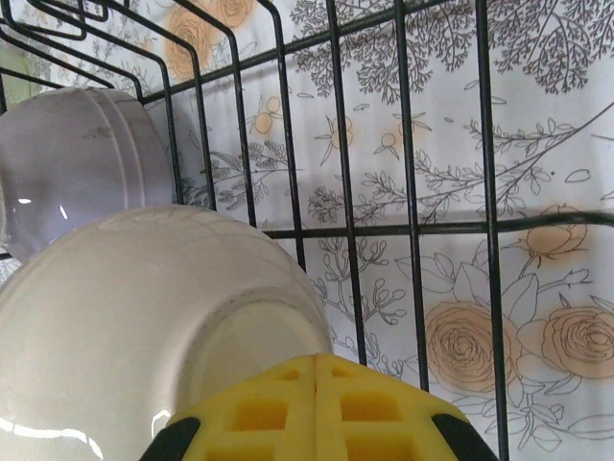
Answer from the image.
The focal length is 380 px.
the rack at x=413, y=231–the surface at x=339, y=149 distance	5.2 cm
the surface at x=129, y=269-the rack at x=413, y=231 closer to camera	The surface at x=129, y=269
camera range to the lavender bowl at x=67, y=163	16.8 cm
